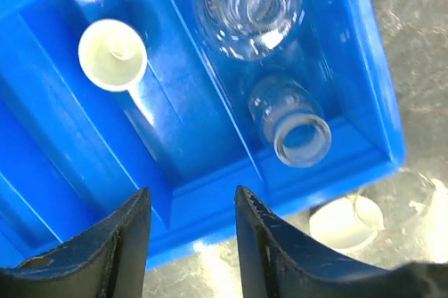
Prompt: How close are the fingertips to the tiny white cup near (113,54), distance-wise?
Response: I estimate 15.2 cm.

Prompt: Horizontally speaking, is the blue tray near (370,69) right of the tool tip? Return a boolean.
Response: true

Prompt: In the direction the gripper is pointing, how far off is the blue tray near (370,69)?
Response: The blue tray near (370,69): 7.8 cm.

